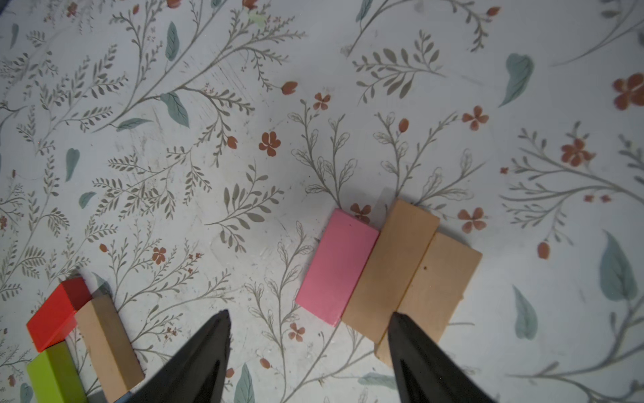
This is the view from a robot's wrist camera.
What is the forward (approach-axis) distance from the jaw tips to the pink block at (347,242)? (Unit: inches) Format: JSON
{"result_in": 1.8}
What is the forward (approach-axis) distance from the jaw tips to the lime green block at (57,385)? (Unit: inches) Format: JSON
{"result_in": 1.6}
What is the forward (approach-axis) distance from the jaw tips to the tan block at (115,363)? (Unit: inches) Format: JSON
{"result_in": 1.6}
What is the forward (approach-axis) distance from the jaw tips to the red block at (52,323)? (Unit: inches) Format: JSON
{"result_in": 2.6}
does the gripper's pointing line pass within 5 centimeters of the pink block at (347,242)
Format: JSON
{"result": true}
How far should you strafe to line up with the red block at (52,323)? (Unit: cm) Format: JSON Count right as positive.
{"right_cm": -22.8}
